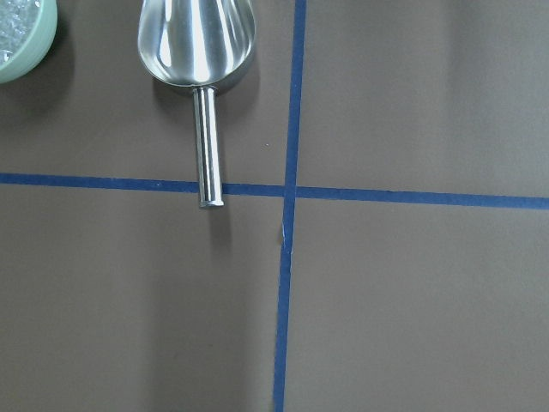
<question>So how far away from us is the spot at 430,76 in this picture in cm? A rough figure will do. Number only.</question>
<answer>35</answer>
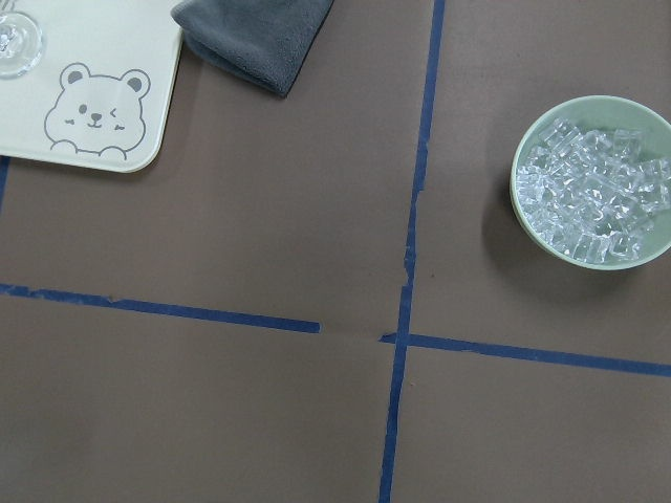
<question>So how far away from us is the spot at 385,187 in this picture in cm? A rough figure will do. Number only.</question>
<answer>44</answer>
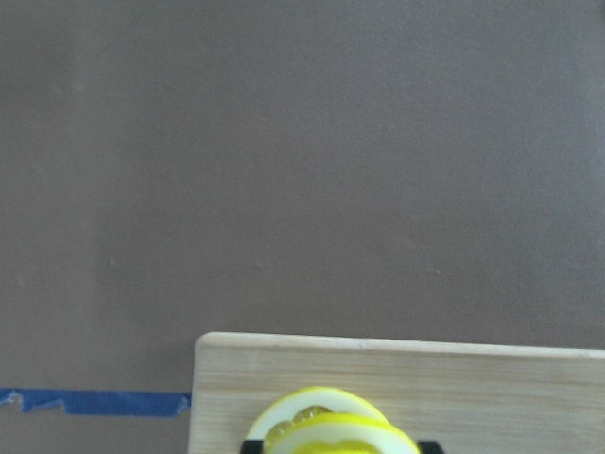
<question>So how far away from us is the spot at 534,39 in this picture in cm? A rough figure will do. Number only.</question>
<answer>20</answer>
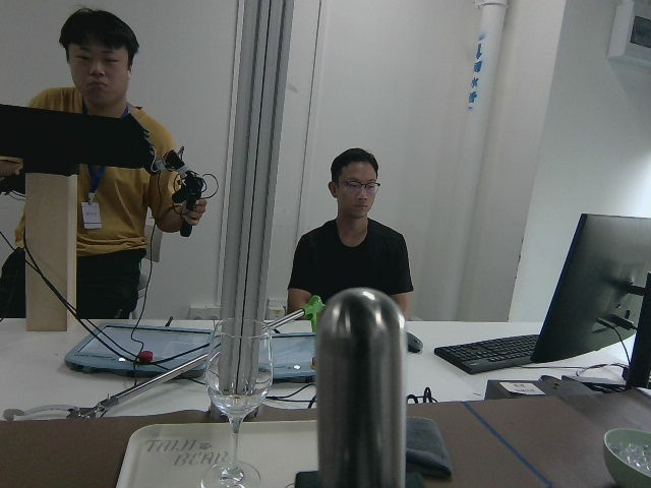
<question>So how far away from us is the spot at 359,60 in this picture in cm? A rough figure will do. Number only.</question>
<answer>261</answer>
